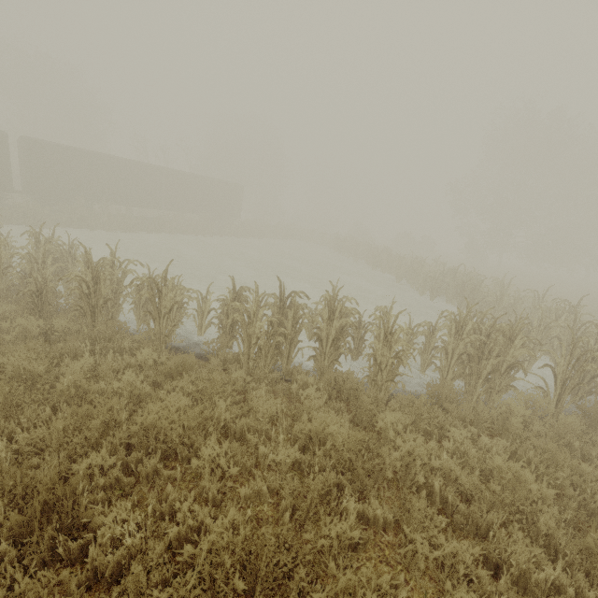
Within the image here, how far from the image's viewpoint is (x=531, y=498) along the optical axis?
144 inches

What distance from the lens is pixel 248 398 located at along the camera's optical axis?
4887mm

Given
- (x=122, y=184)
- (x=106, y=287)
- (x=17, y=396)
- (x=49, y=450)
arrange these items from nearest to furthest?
1. (x=49, y=450)
2. (x=17, y=396)
3. (x=106, y=287)
4. (x=122, y=184)

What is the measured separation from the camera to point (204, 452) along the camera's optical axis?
3453mm

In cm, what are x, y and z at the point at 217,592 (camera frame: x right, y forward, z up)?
(-72, 262, -258)

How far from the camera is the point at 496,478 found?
402 centimetres

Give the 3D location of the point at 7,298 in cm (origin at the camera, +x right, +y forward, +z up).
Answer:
(-688, 705, 1)

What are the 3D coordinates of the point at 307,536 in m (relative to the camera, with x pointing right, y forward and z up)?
(0.08, 2.76, -2.19)

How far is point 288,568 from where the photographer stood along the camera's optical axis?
2.62 meters

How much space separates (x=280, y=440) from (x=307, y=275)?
15.5 m

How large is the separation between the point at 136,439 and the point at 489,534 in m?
4.31

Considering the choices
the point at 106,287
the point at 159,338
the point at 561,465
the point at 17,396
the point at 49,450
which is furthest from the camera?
the point at 106,287

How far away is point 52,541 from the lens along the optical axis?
8.65 feet

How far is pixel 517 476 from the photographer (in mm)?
3738

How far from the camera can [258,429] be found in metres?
4.39

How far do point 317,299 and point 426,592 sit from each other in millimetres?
11454

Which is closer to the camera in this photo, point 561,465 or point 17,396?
point 17,396

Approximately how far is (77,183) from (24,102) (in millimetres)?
26890

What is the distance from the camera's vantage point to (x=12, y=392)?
383cm

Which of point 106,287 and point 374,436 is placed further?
point 106,287
